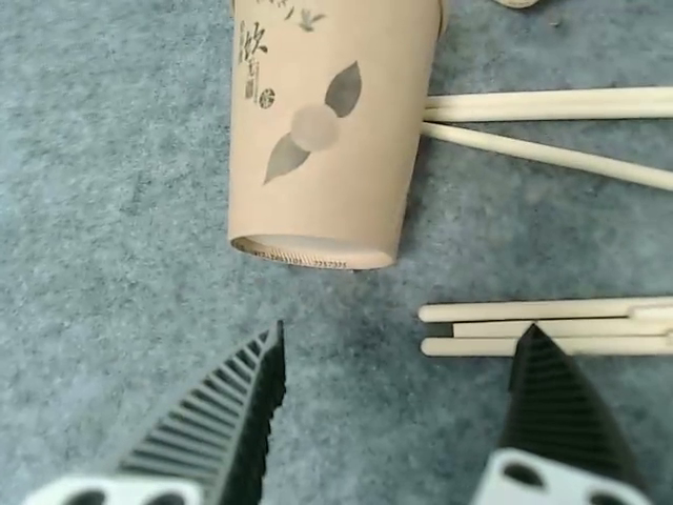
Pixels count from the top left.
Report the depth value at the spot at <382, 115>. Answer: I'd say 123 mm.
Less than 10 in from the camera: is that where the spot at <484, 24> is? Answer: Yes.
